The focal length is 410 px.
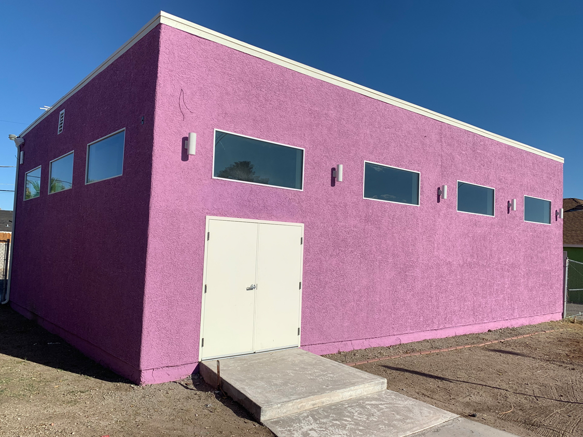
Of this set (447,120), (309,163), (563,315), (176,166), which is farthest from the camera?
(563,315)

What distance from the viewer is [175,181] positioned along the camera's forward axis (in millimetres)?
5878

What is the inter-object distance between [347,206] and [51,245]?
6.63m

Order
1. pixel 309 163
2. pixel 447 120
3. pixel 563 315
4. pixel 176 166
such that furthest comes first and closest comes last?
pixel 563 315, pixel 447 120, pixel 309 163, pixel 176 166

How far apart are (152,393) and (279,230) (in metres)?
3.14

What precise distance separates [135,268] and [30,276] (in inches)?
238

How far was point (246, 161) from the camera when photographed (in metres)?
6.67

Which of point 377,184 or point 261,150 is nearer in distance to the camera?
point 261,150

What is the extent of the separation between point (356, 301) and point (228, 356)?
2.82 metres

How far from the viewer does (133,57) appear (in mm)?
6483

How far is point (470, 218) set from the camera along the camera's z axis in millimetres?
10273

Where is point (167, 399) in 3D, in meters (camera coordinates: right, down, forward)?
(-1.57, 2.29, 5.08)

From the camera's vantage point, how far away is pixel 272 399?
4.65 meters

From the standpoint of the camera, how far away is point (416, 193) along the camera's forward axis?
917cm

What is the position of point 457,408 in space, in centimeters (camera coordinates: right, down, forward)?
(211, 243, 519)

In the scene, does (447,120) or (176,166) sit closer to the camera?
(176,166)

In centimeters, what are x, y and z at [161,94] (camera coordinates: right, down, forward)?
(-187, -178, 580)

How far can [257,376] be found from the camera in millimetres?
5456

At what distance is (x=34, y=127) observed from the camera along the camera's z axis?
11164mm

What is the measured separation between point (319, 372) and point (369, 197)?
3.84 m

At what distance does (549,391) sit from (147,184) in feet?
21.9

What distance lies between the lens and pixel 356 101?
819 cm
